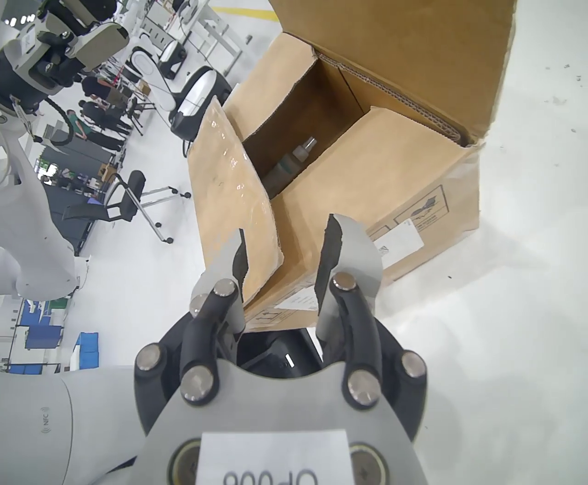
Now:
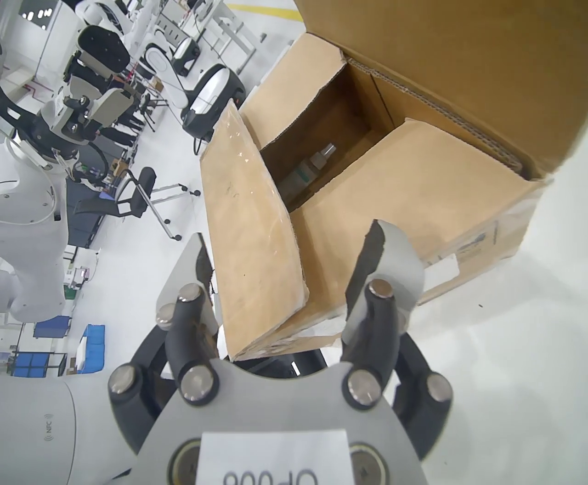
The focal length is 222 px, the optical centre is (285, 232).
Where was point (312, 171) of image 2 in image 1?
[295, 163]
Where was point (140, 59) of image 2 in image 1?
[126, 62]
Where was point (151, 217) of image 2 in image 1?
[141, 220]
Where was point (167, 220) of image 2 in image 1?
[158, 223]
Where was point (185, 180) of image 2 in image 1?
[175, 182]
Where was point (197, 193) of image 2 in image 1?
[188, 195]
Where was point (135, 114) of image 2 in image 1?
[122, 118]
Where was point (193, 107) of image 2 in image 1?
[180, 109]
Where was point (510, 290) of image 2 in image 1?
[477, 261]
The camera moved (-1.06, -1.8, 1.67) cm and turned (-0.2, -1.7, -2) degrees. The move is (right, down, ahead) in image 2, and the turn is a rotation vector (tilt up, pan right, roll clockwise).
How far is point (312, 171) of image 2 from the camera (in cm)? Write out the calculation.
In image 1: (295, 163)
Lens distortion: small
Corrected for the turn = (295, 163) rotated by (0.2, 1.7, 2) degrees = (304, 163)
Parallax in x = 304 - 312 = -8 px, too small to triangulate
Depth ≈ 35.4 cm
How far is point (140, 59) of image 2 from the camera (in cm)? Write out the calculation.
In image 1: (126, 62)
Lens distortion: too large to triangulate
Depth ≈ 158.8 cm
